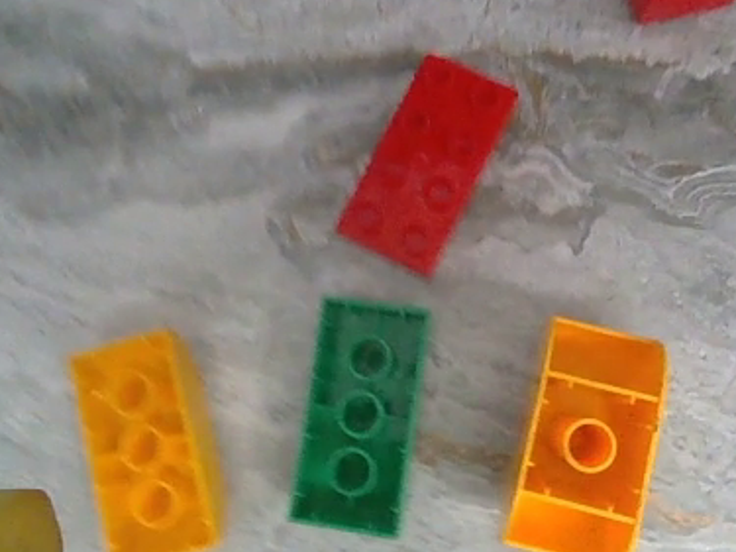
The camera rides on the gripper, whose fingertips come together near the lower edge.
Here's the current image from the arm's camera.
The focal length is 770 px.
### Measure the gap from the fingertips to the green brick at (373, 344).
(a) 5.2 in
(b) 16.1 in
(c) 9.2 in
(a) 5.2 in

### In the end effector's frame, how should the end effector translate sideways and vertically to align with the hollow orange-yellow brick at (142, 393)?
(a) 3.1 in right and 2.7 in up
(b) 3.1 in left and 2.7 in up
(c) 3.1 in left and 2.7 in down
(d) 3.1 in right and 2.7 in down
(c) 3.1 in left and 2.7 in down

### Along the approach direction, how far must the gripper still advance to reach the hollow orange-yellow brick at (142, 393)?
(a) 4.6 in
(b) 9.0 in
(a) 4.6 in

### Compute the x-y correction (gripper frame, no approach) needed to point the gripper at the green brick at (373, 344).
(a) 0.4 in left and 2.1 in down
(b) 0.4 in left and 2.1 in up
(a) 0.4 in left and 2.1 in down

